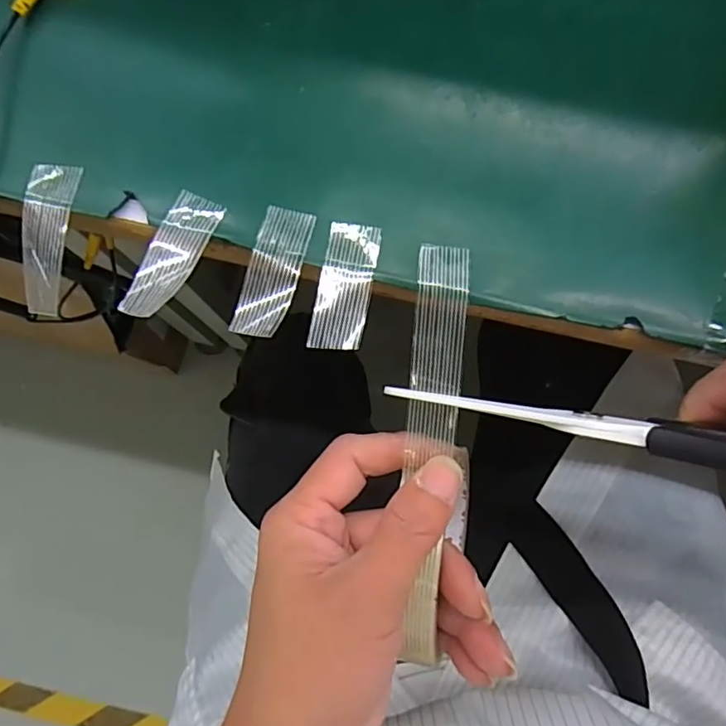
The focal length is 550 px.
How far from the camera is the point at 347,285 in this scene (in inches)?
8.43

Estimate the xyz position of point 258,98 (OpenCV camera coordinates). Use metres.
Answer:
(-0.045, -0.113, 0.234)

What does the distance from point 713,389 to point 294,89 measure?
0.660ft

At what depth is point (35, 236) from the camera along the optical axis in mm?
223

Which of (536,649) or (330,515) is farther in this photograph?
(536,649)

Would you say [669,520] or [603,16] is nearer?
[603,16]

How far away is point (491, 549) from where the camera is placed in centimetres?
35.7

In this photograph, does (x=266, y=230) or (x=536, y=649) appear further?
(x=536, y=649)

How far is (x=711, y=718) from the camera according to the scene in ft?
0.98

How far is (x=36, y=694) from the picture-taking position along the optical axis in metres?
0.89

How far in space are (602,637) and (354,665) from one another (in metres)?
0.20

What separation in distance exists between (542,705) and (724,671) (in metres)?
0.14

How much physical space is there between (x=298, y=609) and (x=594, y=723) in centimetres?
14.4

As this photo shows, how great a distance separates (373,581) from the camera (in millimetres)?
186

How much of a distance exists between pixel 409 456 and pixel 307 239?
0.10 meters

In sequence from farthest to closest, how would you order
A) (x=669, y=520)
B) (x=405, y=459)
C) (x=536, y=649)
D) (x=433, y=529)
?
(x=669, y=520) → (x=536, y=649) → (x=405, y=459) → (x=433, y=529)

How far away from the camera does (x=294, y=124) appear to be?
0.23m

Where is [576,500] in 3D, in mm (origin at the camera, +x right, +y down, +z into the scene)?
(145, 93, 371)

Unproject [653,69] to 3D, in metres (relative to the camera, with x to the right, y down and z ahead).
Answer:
(0.122, -0.124, 0.230)

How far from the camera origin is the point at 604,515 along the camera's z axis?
36.2cm

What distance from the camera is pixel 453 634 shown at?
0.706 feet

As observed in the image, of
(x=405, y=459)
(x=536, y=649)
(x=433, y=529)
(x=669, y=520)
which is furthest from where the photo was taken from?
(x=669, y=520)

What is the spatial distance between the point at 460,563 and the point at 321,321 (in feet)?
0.35
